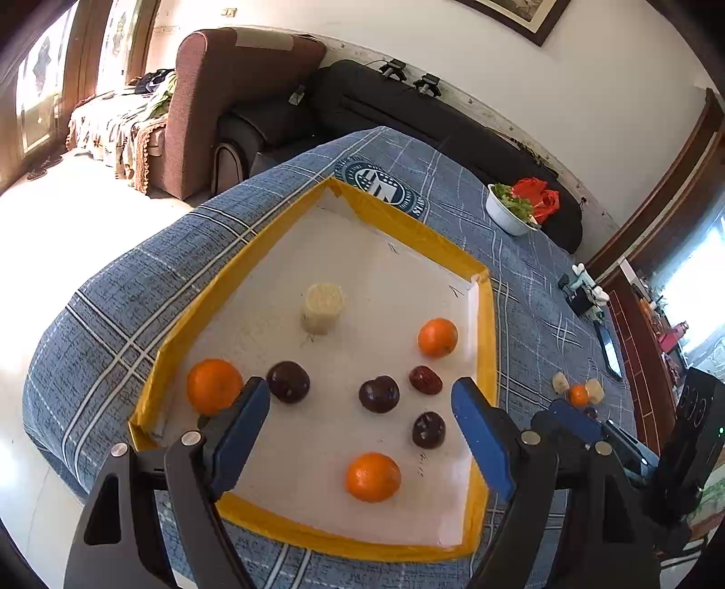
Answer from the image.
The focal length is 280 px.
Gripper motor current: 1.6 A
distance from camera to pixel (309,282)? approx. 0.249 m
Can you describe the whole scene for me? A table covered with a blue checked cloth holds a white tray edged in yellow, with orange fruits, dark reddish-brown fruits and a pale chunk spread out in it. Black gripper fingers reach in from the bottom of the view. Behind the table are a black sofa and a brown armchair in a bright room.
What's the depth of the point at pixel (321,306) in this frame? approx. 0.203 m
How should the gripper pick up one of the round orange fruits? Close the fingers gently around its sides so it isn't squashed or sent rolling.
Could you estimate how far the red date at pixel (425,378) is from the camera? approx. 0.220 m
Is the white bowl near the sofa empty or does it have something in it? It has something in it
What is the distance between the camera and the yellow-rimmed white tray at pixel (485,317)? approx. 0.281 m
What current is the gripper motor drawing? 1.6 A
